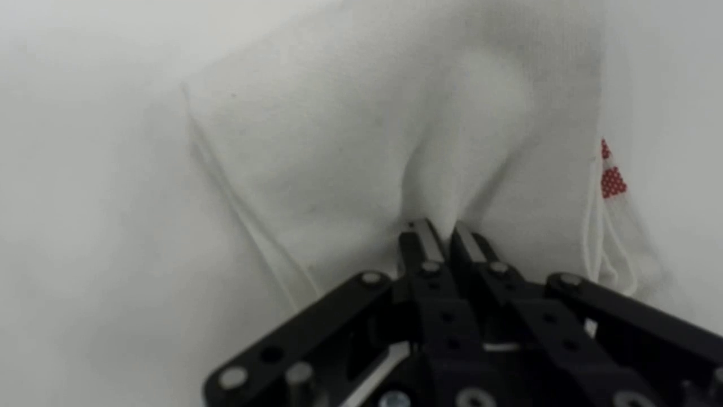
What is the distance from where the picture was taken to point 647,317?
0.347ft

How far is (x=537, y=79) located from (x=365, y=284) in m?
0.10

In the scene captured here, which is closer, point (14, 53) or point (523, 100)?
point (523, 100)

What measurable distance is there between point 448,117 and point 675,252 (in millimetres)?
117

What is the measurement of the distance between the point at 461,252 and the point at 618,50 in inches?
4.37

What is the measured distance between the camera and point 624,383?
7.7cm

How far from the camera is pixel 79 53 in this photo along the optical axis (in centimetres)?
17.7

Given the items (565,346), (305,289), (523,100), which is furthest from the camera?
(305,289)

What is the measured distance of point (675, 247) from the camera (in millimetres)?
178

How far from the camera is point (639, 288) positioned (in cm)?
17.9

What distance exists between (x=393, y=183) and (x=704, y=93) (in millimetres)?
135

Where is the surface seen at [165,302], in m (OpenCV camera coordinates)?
(-0.088, 0.043, 0.185)

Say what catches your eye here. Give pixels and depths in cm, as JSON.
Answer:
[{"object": "towel", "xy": [317, 159], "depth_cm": 16.4}]

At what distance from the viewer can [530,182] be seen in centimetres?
15.6

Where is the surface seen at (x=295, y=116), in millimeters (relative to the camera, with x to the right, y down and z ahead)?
(-27, -35, 160)

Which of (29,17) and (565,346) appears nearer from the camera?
(565,346)

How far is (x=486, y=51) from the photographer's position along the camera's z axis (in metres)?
0.15

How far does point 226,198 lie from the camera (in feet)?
0.59
